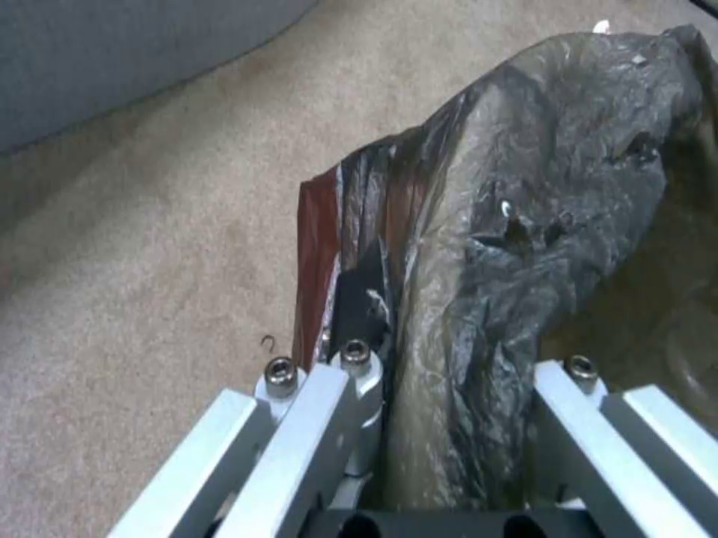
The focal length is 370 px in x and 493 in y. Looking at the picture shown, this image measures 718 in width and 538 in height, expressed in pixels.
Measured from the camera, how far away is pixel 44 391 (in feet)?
1.061

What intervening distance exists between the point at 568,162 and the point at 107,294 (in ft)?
1.358

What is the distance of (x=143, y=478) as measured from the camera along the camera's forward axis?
1.037 feet

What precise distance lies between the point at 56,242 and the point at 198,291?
151 mm

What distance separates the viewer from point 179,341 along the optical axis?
1.214ft

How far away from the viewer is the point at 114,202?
1.356 ft

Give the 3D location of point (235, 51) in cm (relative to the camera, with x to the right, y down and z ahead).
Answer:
(-18.2, -24.7, 54.1)

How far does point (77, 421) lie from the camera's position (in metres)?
0.321

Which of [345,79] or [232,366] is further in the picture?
[345,79]

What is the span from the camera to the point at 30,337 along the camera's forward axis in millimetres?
338

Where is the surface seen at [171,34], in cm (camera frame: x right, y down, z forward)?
(-23.2, -22.2, 45.0)

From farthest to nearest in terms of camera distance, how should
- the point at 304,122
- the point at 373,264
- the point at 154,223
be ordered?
1. the point at 304,122
2. the point at 154,223
3. the point at 373,264

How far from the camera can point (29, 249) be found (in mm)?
370

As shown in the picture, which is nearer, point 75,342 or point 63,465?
point 63,465

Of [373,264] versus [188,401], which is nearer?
[373,264]

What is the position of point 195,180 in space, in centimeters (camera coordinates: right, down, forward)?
(-20.1, -8.5, 45.0)

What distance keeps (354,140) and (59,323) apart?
1.269 feet

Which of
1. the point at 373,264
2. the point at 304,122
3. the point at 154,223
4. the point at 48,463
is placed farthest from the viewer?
the point at 304,122

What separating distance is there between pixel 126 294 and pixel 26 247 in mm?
108

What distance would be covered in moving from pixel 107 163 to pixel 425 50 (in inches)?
20.95

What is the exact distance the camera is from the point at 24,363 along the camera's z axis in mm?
328

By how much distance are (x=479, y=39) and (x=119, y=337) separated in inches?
28.77

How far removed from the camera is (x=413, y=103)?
1.982 ft
